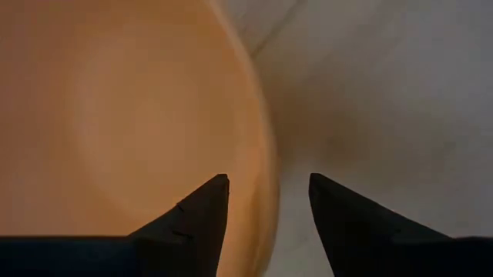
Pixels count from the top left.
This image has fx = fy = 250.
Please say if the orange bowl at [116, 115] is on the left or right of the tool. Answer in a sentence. Relative to my fingers, the orange bowl at [116, 115] is on my left.
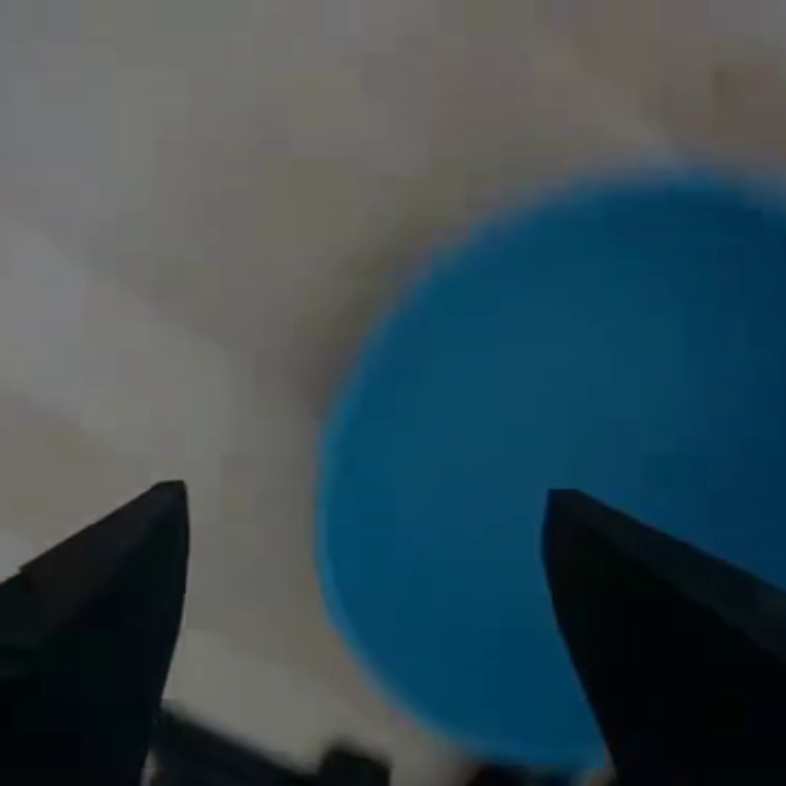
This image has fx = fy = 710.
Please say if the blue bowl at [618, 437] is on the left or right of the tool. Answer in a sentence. Relative to my fingers, the blue bowl at [618, 437] is on my right.
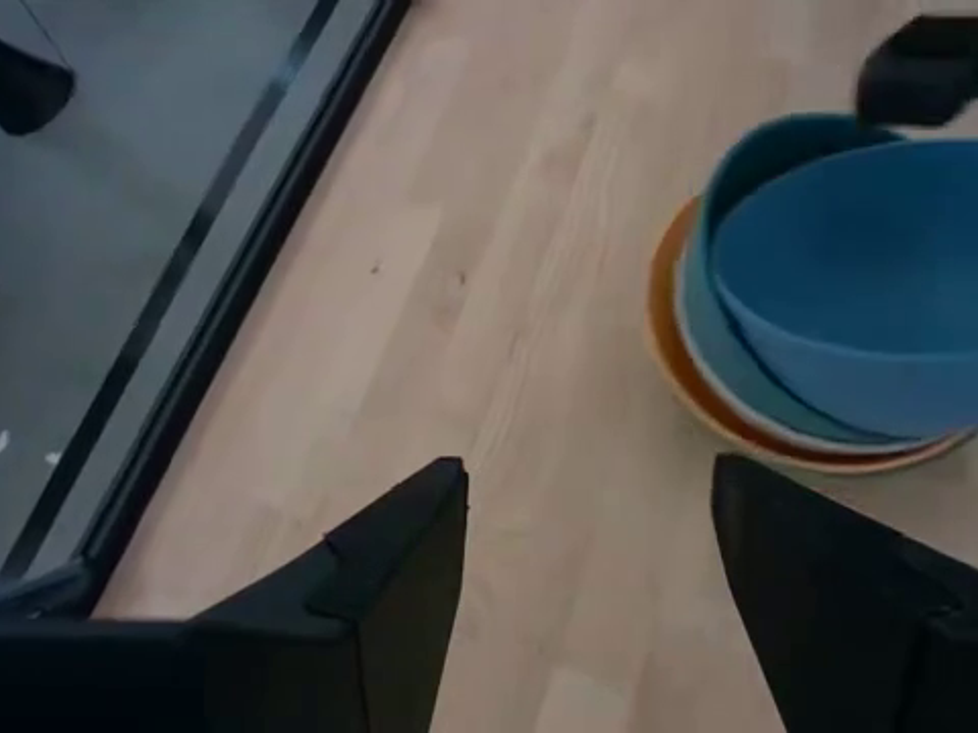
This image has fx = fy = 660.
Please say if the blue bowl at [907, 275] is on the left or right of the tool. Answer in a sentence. Relative to my fingers, the blue bowl at [907, 275] is on my right.
